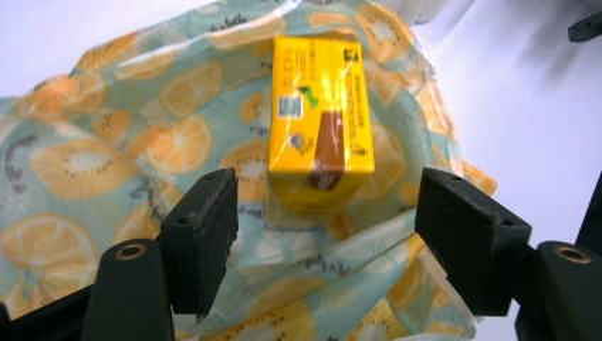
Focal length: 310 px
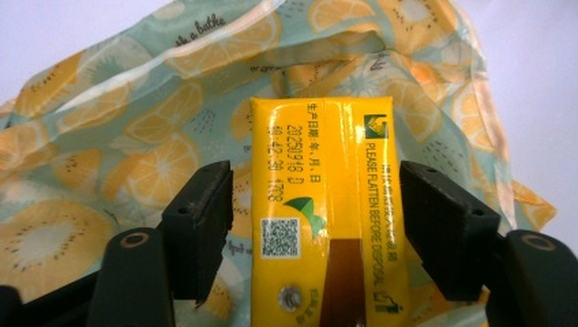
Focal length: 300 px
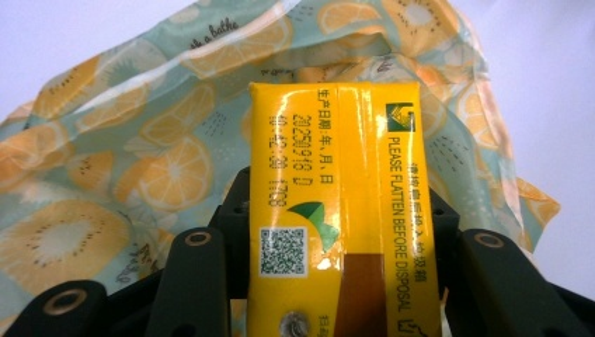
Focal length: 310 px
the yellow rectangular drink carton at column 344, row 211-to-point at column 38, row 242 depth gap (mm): 54
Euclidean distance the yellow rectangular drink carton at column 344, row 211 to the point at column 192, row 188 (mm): 139
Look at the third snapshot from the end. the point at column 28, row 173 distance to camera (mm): 143
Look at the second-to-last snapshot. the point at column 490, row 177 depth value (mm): 160
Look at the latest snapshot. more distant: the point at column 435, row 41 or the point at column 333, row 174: point at column 435, row 41
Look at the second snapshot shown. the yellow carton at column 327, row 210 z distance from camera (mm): 79
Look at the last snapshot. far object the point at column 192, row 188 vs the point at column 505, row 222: point at column 192, row 188
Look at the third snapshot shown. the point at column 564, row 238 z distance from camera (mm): 192
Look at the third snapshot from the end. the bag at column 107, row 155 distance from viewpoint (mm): 166
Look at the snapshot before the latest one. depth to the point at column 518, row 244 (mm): 62
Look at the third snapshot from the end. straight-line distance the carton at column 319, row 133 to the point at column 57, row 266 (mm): 131
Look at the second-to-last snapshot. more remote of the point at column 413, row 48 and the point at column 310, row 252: point at column 413, row 48
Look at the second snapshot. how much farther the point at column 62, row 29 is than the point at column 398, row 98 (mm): 66
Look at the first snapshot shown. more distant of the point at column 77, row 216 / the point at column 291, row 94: point at column 77, row 216
